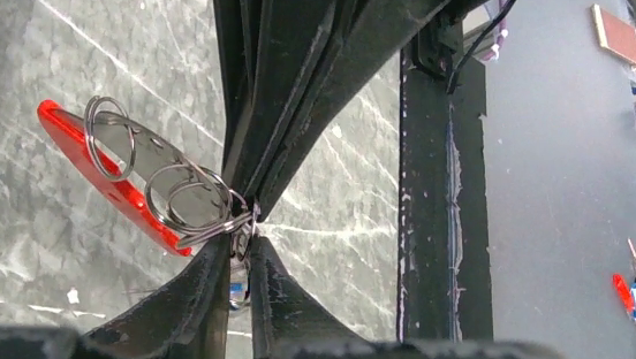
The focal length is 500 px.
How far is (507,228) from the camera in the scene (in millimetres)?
533

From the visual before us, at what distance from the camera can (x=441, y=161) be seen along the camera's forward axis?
0.498 m

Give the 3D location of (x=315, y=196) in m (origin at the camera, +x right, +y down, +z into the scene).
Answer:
(-0.003, 0.013, 0.393)

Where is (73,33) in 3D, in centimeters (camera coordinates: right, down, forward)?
(-15.7, -9.4, 30.3)

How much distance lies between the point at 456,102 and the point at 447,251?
0.522ft

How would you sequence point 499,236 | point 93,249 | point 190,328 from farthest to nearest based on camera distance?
point 499,236 → point 93,249 → point 190,328

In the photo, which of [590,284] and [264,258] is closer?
[264,258]

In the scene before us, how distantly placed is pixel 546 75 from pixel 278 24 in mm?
644

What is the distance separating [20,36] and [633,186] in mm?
782

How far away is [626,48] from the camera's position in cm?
84.7

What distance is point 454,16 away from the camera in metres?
0.541

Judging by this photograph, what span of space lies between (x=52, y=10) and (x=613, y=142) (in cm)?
73.6

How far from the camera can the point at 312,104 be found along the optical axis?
0.408ft

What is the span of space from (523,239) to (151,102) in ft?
1.350

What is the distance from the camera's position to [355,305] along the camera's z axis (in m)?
0.392

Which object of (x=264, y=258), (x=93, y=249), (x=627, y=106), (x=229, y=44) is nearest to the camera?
(x=264, y=258)

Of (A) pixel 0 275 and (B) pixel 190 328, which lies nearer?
(B) pixel 190 328

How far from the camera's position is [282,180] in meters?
0.138

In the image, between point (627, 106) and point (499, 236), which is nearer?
point (499, 236)

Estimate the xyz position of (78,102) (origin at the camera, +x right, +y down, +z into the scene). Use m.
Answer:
(-0.149, -0.048, 0.294)

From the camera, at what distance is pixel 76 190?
0.924 feet

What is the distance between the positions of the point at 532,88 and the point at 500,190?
0.569 feet

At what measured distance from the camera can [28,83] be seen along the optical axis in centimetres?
27.8
